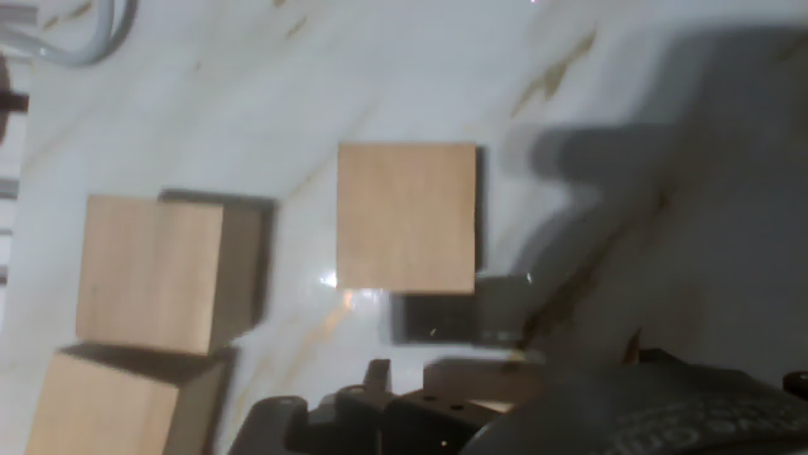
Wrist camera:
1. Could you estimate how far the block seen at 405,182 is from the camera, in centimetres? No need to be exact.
23
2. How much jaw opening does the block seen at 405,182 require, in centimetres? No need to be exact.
6
